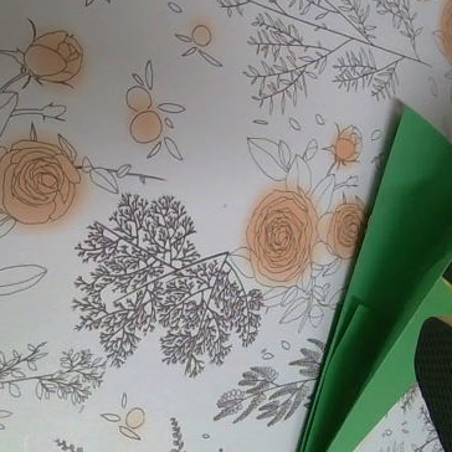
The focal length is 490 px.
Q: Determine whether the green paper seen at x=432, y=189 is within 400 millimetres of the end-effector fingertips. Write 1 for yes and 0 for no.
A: 1
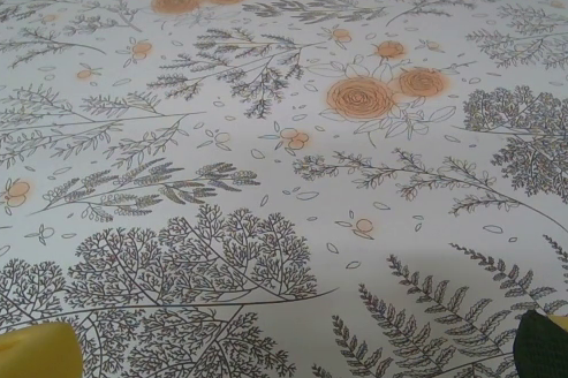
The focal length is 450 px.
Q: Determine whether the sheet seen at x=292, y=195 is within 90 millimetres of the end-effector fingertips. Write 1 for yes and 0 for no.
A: 0
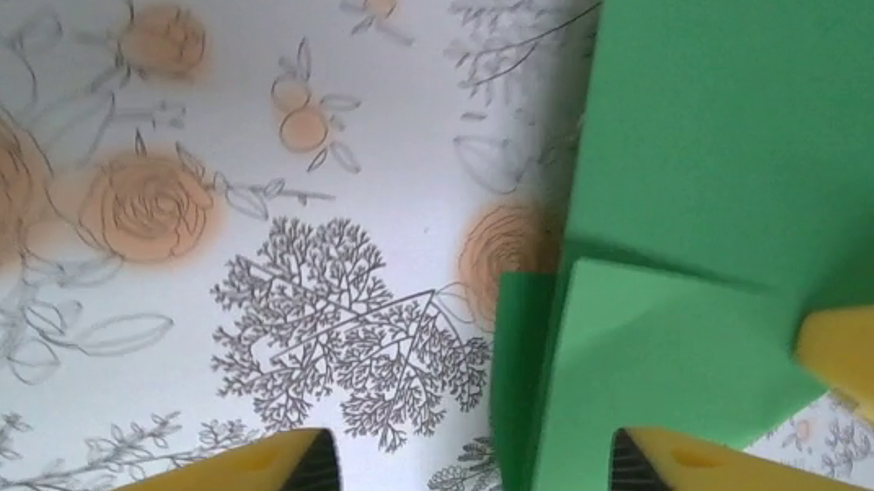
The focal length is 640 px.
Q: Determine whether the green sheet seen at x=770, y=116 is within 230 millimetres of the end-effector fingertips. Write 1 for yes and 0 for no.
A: 1
